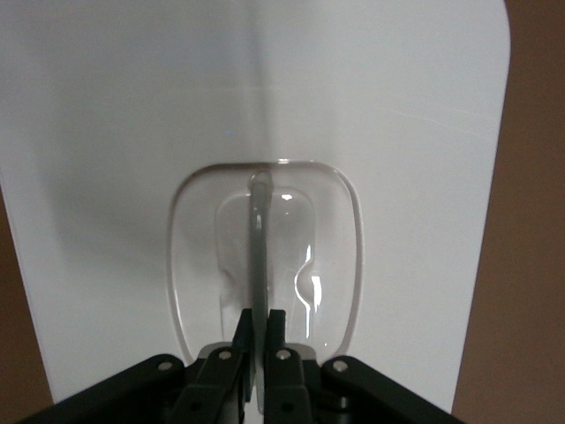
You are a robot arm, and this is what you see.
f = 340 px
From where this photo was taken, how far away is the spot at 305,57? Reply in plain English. The image puts the spot at 305,57 at a depth of 189 mm.
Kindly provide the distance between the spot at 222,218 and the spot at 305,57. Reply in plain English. Going straight from the spot at 222,218 to the spot at 305,57 covers 105 mm.
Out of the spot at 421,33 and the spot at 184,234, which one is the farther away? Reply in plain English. Out of the spot at 421,33 and the spot at 184,234, the one further from the camera is the spot at 184,234.
